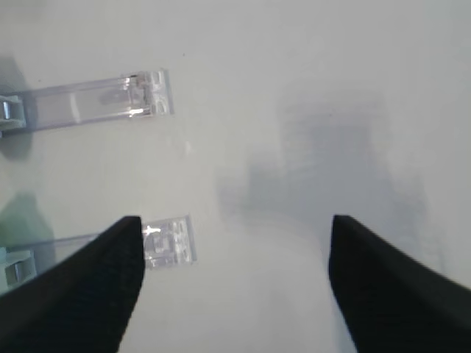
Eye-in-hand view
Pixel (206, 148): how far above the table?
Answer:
0.0cm.
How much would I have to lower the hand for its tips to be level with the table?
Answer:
17.5cm.
